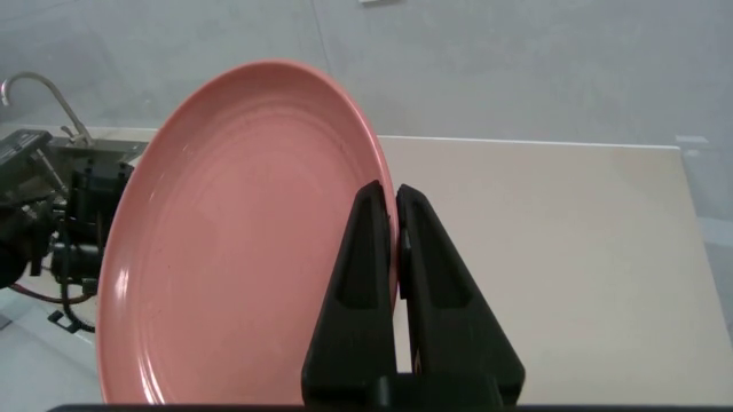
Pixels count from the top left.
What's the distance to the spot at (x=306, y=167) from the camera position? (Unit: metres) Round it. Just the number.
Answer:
0.16
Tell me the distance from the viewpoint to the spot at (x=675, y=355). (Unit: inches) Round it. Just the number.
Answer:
13
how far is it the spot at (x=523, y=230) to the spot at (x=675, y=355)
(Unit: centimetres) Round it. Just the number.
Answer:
21
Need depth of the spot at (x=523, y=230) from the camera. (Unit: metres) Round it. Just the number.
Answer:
0.50
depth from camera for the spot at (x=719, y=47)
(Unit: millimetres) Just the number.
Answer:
490
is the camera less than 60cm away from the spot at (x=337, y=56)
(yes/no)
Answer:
No.
